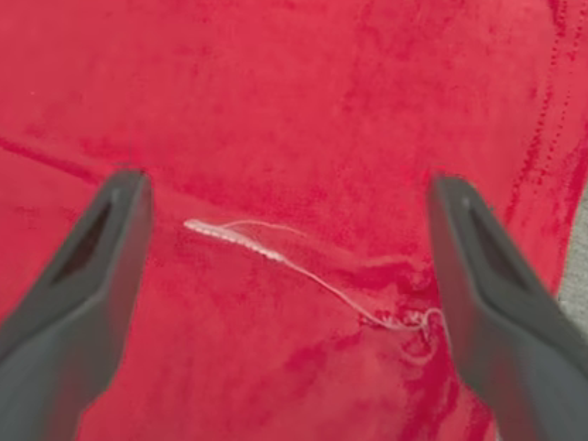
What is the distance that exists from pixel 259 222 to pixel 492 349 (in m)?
0.100

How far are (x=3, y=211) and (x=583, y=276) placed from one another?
150 mm

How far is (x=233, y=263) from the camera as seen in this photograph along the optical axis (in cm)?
17.5

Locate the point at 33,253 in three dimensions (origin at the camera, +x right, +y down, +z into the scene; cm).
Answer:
(-6.8, 0.9, 18.2)

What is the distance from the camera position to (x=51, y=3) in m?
0.217

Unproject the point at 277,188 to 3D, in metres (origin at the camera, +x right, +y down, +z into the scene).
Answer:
(-0.005, -0.008, 0.185)

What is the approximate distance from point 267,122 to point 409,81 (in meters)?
0.041

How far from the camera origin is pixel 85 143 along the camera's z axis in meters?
0.194

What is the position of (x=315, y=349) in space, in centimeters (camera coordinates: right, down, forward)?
(0.5, 2.9, 16.4)

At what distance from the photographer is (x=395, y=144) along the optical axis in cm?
18.6

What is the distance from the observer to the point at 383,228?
17.7 cm

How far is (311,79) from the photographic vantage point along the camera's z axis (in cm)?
19.8

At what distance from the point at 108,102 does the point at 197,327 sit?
0.074 metres

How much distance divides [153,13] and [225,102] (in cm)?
4.3

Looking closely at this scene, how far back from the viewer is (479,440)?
15.6cm

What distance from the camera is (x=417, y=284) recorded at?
0.169 meters

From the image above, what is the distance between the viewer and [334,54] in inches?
7.88

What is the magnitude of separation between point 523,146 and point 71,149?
0.400 ft
